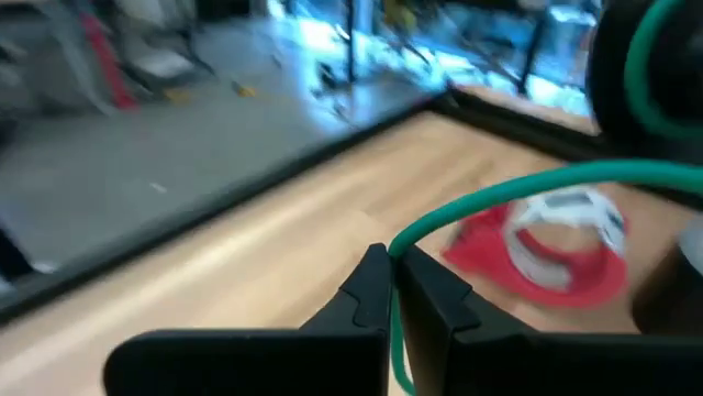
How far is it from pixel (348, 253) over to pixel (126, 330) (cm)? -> 19.1 centimetres
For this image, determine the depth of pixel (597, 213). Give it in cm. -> 25.2 centimetres
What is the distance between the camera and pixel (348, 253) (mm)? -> 342 millimetres
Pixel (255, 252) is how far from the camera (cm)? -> 34.1 centimetres
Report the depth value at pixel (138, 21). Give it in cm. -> 307.1 centimetres
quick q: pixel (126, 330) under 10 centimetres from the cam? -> no
